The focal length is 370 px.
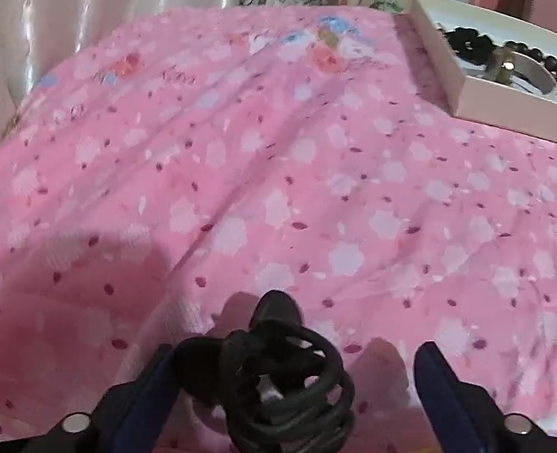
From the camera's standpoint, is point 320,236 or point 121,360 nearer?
point 121,360

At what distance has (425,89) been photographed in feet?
0.844

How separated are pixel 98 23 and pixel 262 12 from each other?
0.636 ft

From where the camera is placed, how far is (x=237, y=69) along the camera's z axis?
0.754 ft

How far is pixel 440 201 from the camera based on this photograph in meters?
0.177

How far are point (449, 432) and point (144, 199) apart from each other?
0.451 ft

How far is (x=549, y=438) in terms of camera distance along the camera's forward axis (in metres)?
0.056

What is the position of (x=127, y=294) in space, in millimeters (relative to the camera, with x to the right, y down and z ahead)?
(-57, 25, 132)

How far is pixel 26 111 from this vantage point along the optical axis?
24.8 cm

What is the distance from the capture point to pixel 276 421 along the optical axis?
81 millimetres

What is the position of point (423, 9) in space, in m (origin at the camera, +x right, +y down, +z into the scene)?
(0.142, -0.223, 0.312)

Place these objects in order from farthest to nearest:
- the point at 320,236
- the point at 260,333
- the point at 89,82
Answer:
the point at 89,82, the point at 320,236, the point at 260,333

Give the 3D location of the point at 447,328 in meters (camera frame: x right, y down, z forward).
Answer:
(0.066, 0.039, 0.132)

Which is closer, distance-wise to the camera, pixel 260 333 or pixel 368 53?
pixel 260 333

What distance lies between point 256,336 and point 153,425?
0.038 m

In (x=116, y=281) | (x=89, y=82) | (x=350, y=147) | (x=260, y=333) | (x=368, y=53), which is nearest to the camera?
(x=260, y=333)

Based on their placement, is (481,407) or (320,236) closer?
(481,407)

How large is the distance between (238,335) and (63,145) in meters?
0.185

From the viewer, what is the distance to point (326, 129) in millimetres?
209

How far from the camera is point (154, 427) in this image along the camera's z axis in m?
0.085

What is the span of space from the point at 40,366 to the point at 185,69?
0.721 feet

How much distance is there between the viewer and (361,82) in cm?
25.1

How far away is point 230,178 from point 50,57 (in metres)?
0.265
